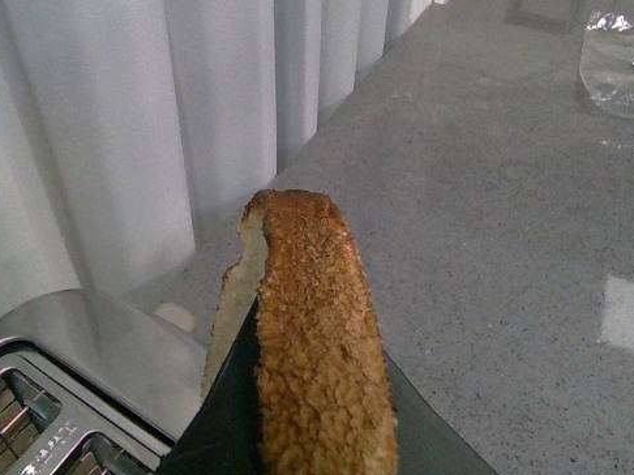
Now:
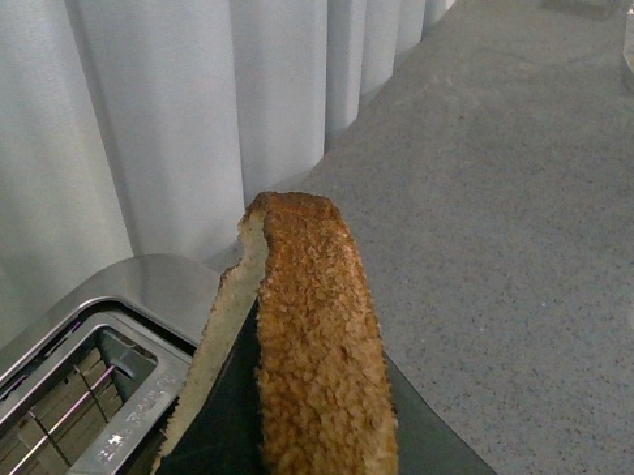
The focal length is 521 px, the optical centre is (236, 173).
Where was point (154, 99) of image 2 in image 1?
[95, 120]
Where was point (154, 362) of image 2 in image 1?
[60, 407]
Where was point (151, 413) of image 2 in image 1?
[51, 462]
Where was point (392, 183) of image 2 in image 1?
[347, 200]
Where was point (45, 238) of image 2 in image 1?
out of view
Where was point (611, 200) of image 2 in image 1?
[560, 218]
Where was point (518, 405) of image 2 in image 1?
[459, 430]
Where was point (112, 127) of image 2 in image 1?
[54, 148]
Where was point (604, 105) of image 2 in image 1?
[559, 121]
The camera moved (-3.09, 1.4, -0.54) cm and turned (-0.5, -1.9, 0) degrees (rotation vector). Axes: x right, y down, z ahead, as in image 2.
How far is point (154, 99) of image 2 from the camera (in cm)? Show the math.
Match in image 1: (95, 120)
Lens distortion: small
Corrected for the turn = (95, 120) rotated by (0.5, 1.9, 0) degrees = (113, 116)
Shift in x = 113 - 154 = -41 px
Pixels from centre = 113 - 236 = -123 px
Depth = (focal length × move right - pixels from centre × move ahead) / shift = (521 × (-3.09) - (-123) × (-0.54)) / (-41) = (-1609.89 - 66.42) / (-41) = -1676.31 / (-41) = 40.9 cm
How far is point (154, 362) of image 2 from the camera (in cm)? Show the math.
Match in image 1: (60, 407)
Lens distortion: small
Corrected for the turn = (60, 407) rotated by (0.5, 1.9, 0) degrees = (80, 399)
Shift in x = 80 - 154 = -74 px
Pixels from centre = 80 - 236 = -156 px
Depth = (focal length × move right - pixels from centre × move ahead) / shift = (521 × (-3.09) - (-156) × (-0.54)) / (-74) = (-1609.89 - 84.24) / (-74) = -1694.13 / (-74) = 22.9 cm
